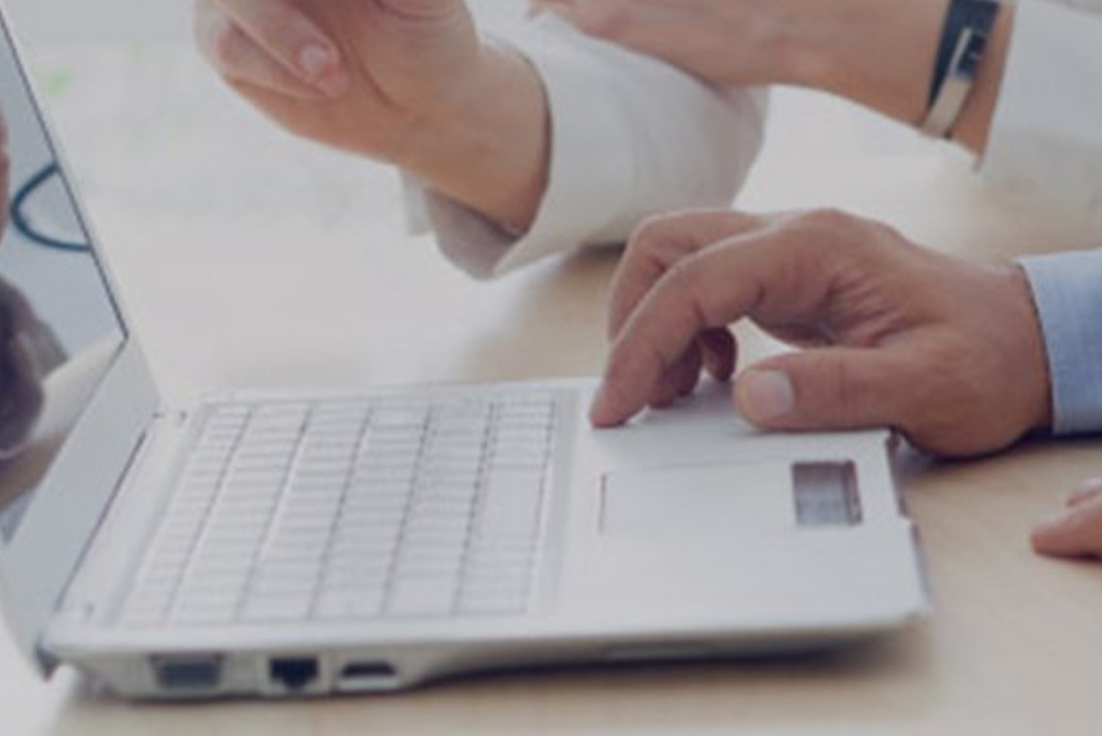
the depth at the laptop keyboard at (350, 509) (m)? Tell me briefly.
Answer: Somewhere near 1.25 m.
